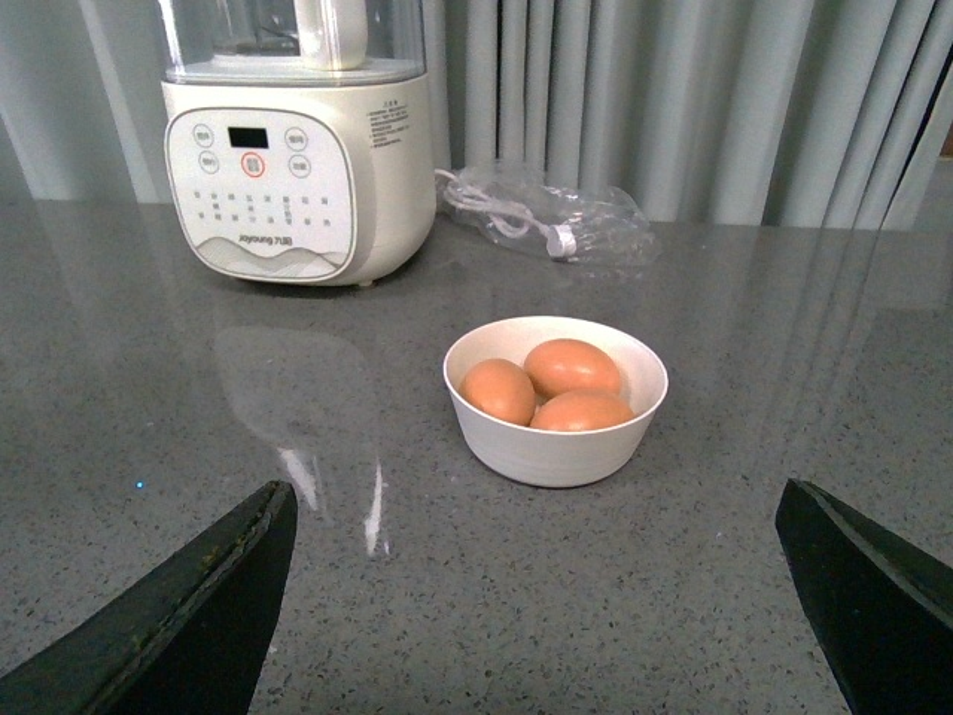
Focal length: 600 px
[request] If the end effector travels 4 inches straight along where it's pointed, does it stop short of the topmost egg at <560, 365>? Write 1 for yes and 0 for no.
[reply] 1
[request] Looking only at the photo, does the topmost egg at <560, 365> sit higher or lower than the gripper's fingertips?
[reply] higher
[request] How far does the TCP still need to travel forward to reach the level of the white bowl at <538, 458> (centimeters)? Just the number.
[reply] 14.7
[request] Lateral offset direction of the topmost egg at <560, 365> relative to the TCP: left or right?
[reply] right
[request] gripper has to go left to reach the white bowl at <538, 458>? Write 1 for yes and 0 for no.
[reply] 0
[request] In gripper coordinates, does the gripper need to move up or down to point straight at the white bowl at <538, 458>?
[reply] down
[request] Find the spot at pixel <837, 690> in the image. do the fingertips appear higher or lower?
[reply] higher
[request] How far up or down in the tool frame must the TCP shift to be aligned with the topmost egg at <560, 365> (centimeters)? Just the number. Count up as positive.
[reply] -9.7
